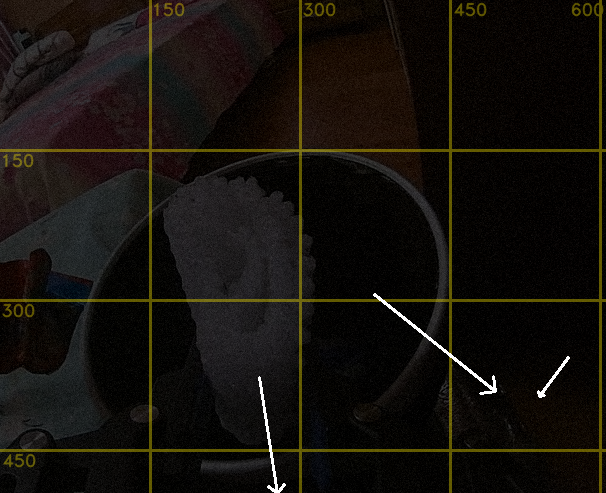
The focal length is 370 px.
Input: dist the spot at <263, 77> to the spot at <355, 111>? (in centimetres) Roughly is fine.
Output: 62 cm
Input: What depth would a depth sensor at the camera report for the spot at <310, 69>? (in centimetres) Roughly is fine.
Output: 154 cm
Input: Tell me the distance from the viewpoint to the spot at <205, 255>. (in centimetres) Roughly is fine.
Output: 12 cm
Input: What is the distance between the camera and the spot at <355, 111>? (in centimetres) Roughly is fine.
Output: 123 cm
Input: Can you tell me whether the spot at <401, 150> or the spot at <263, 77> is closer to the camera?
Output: the spot at <401, 150>
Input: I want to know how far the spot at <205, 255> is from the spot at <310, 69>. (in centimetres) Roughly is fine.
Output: 163 cm
